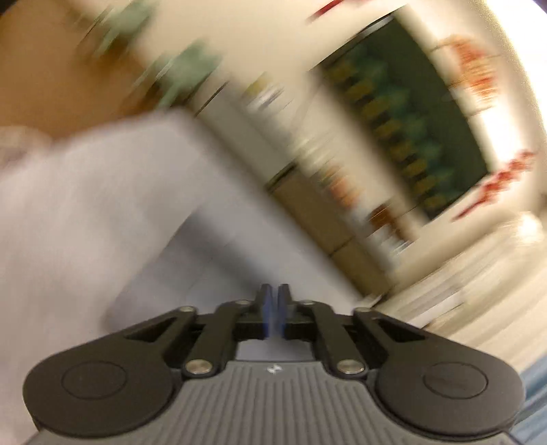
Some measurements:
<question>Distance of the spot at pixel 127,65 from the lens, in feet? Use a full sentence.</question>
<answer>Measured from the camera, the spot at pixel 127,65 is 4.4 feet away.</answer>
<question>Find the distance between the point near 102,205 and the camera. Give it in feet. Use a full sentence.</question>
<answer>The point near 102,205 has a depth from the camera of 0.8 feet.</answer>
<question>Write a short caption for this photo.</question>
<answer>A tilted, blurry view past a robotic gripper towards colourful decorations.</answer>
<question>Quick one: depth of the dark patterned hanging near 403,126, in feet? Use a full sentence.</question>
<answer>From the viewpoint of this photo, the dark patterned hanging near 403,126 is 4.6 feet away.</answer>
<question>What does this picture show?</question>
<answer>A dark gripper reaches over a pale surface with a bluish-grey item on it, while dark and colourful patterned things appear blurred in the background.</answer>
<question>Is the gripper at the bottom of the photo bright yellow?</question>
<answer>No, it's black.</answer>
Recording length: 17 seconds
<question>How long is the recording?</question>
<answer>17 seconds</answer>
